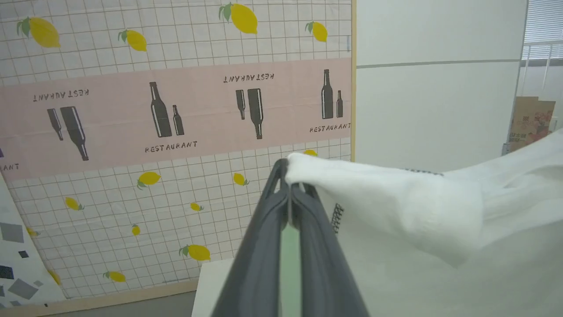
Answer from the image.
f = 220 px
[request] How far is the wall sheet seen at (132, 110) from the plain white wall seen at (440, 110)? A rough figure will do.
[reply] Roughly 137 cm in a straight line.
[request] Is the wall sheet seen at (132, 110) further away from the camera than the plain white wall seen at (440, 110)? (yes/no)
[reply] no
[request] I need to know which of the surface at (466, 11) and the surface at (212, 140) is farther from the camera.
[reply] It would be the surface at (466, 11).
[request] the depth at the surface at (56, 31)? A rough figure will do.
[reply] About 59 cm from the camera.
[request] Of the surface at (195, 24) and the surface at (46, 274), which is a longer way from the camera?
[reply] My answer is the surface at (46, 274).
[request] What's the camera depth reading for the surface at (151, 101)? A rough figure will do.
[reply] 69 cm, roughly.
